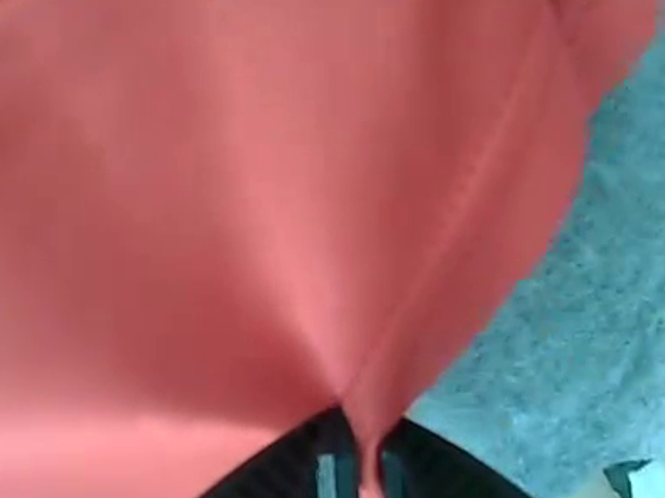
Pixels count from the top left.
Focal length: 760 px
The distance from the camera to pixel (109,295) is 11.7 cm.
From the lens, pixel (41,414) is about 12.1 cm away.
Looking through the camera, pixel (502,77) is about 11.0 cm away.
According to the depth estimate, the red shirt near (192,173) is 11.2 cm from the camera.
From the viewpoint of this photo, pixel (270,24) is 10.3 cm away.
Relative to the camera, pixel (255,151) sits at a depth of 11.0 cm.
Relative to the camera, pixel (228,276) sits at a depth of 11.9 cm.
